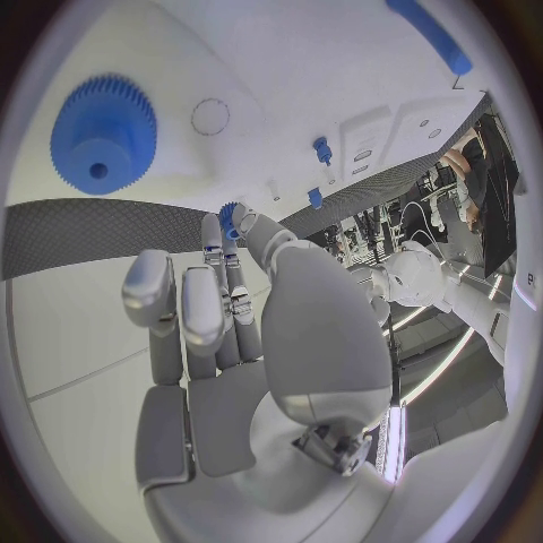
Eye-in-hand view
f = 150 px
Q1. How far off is point (x=283, y=178) from whoever took this picture?
A1. Close to 16.9 centimeters.

Q2. From the camera, how far is point (x=265, y=289)?
A2. It's about 135.5 centimeters away.

Q3. How much farther from the viewer is point (x=177, y=232) than point (x=188, y=201)?
A3. Roughly 5.7 centimeters farther from the camera.

Q4. What's the range from the camera to point (x=365, y=199)?
A4. Around 38.5 centimeters.

Q5. distance camera point (x=257, y=299)
A5. Depth: 130.1 centimeters.

Q6. Point (x=205, y=163) — depth?
A6. I'd estimate 10.5 centimeters.

